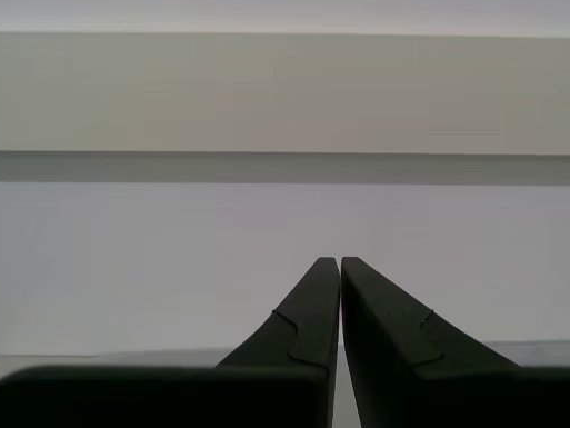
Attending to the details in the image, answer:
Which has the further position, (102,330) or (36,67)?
(102,330)

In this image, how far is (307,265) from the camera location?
565 mm

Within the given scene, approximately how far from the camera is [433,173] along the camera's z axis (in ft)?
1.727

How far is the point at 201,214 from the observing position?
1.764ft

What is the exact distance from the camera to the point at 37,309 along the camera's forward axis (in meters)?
0.579

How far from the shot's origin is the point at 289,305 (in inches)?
3.02

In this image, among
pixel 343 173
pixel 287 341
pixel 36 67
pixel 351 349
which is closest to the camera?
pixel 287 341

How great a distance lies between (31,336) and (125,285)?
15.4 cm

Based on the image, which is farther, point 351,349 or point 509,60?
point 509,60

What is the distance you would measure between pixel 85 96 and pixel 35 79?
49 mm

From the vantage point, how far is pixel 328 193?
53.2cm

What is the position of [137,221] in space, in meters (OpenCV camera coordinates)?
(-0.181, 0.009, 0.540)

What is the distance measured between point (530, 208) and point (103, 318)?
0.574 meters

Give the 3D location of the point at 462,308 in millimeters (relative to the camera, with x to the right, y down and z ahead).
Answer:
(244, 129, 592)

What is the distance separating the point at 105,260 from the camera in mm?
557

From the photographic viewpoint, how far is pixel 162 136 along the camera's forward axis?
17.78 inches

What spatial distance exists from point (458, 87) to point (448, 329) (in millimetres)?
430

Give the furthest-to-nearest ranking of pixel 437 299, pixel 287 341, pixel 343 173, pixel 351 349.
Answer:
pixel 437 299
pixel 343 173
pixel 351 349
pixel 287 341

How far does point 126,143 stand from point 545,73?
439 mm

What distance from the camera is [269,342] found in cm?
6.3

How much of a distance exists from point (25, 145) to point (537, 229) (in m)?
0.612

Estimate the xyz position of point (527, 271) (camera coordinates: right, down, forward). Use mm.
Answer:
(325, 78, 575)

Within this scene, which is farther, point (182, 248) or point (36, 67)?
point (182, 248)
